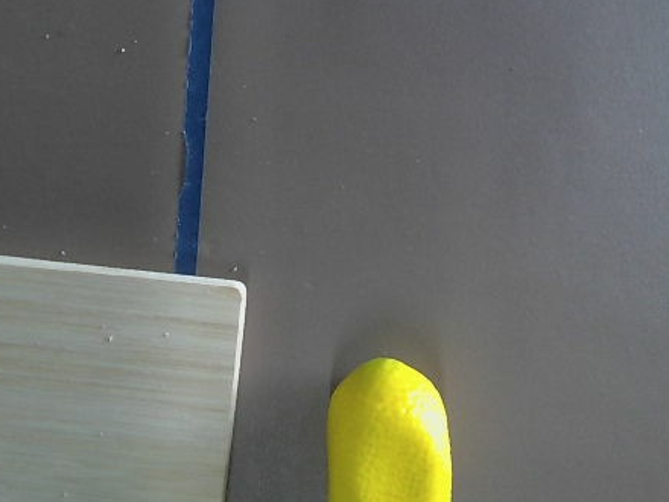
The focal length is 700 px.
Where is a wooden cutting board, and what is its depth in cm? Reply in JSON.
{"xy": [40, 413], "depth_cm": 31.3}
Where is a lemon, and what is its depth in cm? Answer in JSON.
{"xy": [389, 464], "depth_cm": 28.5}
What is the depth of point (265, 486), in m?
0.33
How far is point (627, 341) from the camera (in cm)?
33.2
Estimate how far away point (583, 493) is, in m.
0.33
